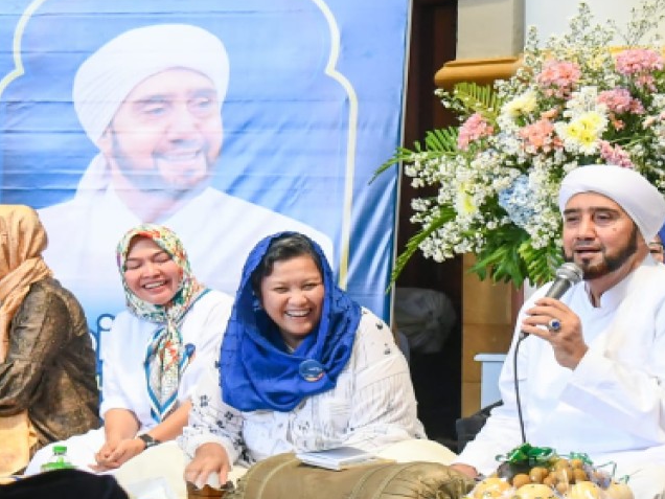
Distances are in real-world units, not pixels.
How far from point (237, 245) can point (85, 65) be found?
1177 mm

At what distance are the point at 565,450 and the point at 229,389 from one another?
109 cm

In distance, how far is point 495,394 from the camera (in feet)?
22.5

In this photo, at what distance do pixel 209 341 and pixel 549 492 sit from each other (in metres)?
2.40

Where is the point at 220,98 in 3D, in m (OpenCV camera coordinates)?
(-0.49, -0.66, 7.52)

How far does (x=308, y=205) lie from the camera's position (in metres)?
7.22

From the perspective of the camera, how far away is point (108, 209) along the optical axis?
7.72 meters

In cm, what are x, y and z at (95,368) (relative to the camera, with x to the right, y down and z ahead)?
(-94, 47, 682)

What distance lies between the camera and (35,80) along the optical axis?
25.9 feet

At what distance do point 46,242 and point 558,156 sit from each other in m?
2.40

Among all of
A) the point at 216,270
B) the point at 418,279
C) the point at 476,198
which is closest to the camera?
the point at 476,198

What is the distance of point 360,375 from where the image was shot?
5.13 meters

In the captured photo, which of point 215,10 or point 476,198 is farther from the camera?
point 215,10

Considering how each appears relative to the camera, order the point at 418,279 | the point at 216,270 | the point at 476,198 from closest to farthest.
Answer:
the point at 476,198, the point at 216,270, the point at 418,279

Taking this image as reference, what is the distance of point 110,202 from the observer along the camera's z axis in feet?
25.3

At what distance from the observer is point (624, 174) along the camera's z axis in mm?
4691

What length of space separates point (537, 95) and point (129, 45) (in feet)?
8.05

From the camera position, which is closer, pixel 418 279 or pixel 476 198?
pixel 476 198

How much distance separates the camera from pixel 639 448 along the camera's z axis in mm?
4503

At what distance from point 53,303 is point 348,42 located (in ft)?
5.62

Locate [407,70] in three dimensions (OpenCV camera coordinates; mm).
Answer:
(315, -754, 7136)

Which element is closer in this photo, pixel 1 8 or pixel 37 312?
pixel 37 312

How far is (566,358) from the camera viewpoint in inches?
170
